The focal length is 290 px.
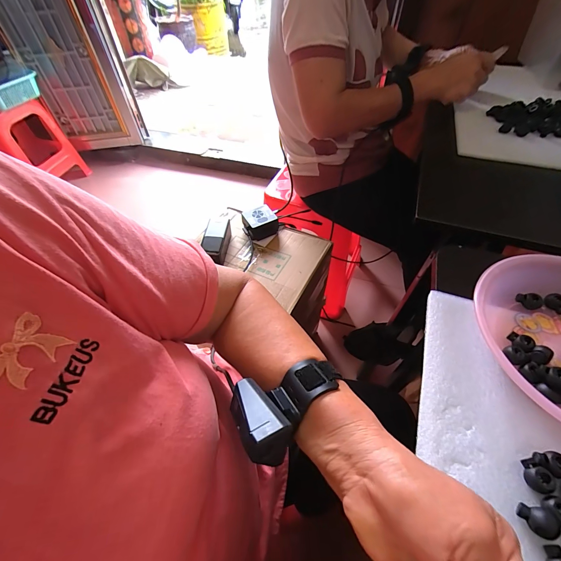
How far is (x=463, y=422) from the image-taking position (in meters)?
0.249

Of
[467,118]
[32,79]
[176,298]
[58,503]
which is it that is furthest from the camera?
[32,79]

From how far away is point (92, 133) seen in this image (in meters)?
1.687

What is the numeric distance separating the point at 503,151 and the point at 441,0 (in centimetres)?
67.4

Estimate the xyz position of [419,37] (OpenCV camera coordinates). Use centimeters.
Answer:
(47.0, -82.2, 98.0)

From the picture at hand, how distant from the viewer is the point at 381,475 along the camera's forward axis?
7.15 inches

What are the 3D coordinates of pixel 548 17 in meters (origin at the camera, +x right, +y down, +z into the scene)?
(0.660, -0.649, 0.716)

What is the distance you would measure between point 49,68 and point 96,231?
1.877 m

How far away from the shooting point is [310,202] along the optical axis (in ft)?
2.679

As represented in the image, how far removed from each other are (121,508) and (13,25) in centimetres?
200.9

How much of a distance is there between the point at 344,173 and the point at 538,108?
386 mm

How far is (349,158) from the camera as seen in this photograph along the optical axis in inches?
27.82

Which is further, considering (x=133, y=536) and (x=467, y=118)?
(x=467, y=118)

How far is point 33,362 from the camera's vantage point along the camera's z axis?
0.147m

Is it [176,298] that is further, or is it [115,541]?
[176,298]

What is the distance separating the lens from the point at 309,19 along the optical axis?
50.5 centimetres

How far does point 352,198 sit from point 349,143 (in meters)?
0.136

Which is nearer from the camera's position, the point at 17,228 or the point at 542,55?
the point at 17,228

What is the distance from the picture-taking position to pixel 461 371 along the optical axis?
273 mm

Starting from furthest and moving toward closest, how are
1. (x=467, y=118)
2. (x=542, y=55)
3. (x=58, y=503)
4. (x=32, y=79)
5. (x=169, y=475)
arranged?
(x=32, y=79) → (x=542, y=55) → (x=467, y=118) → (x=169, y=475) → (x=58, y=503)

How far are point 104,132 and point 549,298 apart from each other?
2099 millimetres

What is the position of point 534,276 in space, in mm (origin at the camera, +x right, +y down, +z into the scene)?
(274, -4, 314)

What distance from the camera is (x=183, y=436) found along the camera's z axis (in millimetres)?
198
